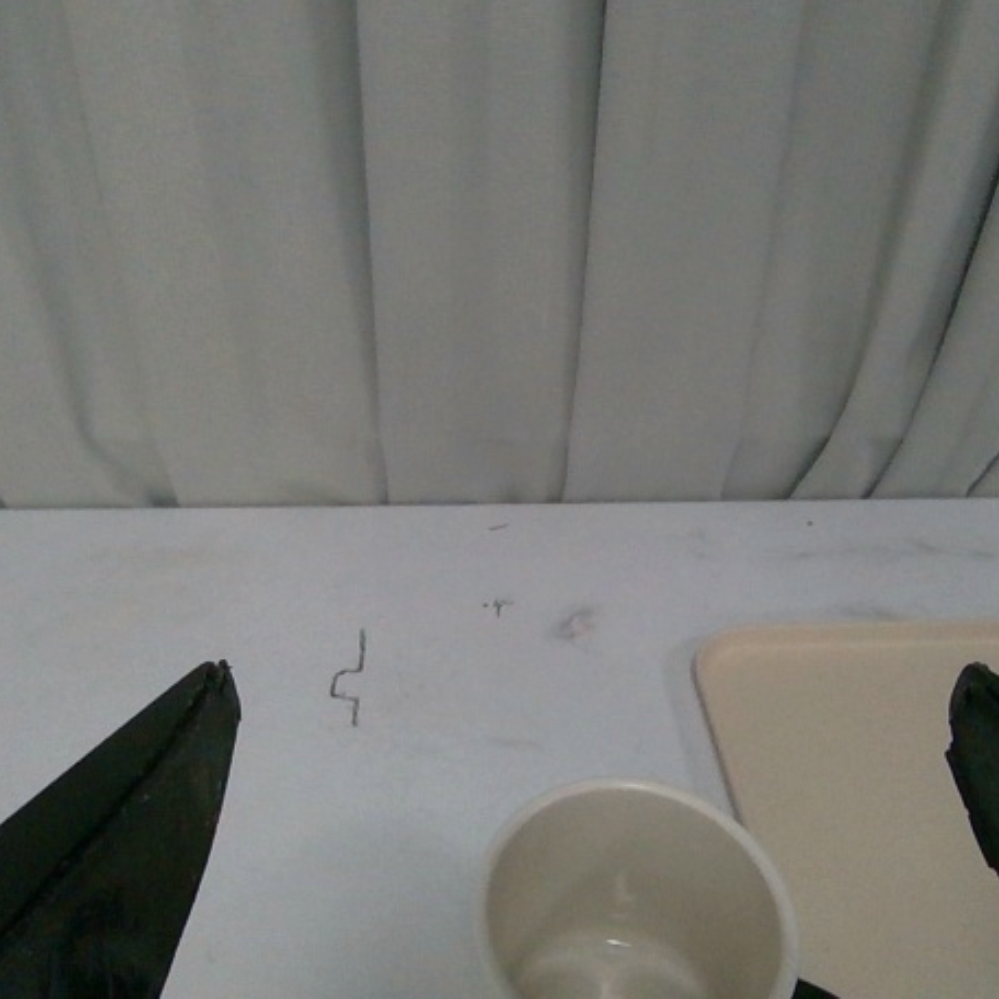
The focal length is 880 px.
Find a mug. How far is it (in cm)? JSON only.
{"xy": [634, 892], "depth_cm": 32.9}
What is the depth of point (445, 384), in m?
0.54
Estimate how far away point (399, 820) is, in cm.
38.7
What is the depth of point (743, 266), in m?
0.50
